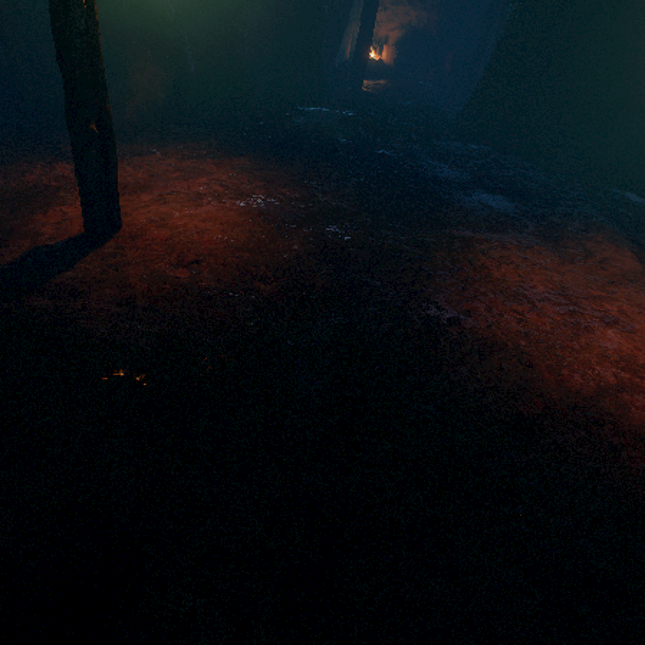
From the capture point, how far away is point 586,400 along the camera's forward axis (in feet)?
17.2

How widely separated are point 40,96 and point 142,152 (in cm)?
301

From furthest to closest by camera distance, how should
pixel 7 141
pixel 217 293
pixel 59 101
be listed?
pixel 59 101 > pixel 7 141 > pixel 217 293

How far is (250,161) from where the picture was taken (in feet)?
31.3

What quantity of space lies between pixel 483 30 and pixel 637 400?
16.7m

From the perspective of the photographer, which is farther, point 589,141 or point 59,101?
point 589,141

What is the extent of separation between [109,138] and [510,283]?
19.1 feet

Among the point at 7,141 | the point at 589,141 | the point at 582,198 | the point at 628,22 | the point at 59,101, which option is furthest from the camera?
the point at 589,141

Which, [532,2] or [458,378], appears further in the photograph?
[532,2]

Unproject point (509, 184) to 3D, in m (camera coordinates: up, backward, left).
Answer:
(3.01, -11.00, -4.07)

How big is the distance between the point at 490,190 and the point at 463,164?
1.69 m

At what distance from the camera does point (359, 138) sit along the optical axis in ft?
40.7

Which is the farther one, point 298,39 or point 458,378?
point 298,39

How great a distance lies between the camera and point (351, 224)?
788 centimetres

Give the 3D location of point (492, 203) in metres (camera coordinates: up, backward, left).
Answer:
(2.37, -9.94, -3.35)

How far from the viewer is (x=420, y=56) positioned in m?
21.7

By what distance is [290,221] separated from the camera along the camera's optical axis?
7540mm

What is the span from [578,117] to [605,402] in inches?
412

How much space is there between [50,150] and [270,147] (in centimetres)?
462

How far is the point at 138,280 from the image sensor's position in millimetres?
5529

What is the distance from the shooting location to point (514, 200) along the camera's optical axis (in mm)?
10436

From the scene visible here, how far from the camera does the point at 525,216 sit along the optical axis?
980 cm

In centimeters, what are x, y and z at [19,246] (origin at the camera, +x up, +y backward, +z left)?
(99, -574, 397)
